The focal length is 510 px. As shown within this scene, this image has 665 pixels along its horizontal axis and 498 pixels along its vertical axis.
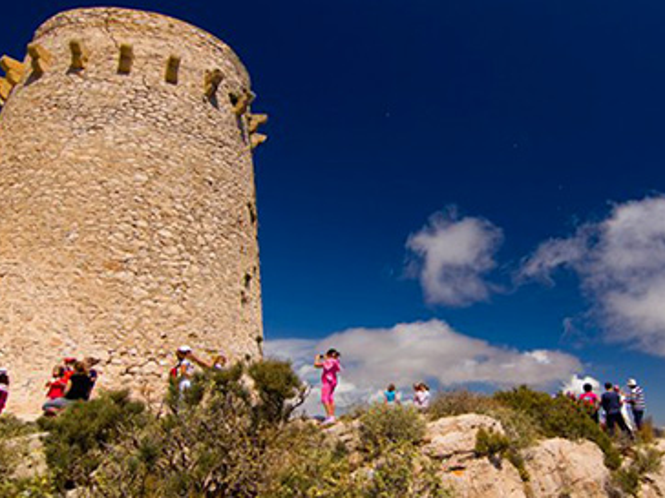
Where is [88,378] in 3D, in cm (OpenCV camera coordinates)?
(-352, 191, 802)

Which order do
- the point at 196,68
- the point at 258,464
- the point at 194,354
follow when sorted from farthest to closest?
1. the point at 196,68
2. the point at 194,354
3. the point at 258,464

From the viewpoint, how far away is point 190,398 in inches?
239

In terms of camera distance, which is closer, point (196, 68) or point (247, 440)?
point (247, 440)

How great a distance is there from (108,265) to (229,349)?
107 inches

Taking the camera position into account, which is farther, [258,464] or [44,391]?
[44,391]

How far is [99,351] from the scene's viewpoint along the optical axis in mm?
9326

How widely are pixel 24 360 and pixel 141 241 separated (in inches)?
105

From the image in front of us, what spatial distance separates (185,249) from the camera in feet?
34.7

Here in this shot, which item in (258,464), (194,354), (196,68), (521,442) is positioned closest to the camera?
(258,464)

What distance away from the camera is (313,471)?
5.67 meters

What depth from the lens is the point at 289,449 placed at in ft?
20.3

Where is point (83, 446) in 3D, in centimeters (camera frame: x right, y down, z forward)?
(-251, 203, 560)

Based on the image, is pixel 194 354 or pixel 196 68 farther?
pixel 196 68

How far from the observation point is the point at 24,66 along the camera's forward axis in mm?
12268

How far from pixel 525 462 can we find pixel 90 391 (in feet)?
22.7

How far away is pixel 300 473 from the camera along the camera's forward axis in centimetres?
551

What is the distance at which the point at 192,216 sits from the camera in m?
11.0

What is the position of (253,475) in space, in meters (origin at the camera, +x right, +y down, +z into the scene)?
(-0.84, 2.49, 5.71)

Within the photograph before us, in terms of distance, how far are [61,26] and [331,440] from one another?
10872mm

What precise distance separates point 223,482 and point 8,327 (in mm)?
5768

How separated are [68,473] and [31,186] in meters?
6.81
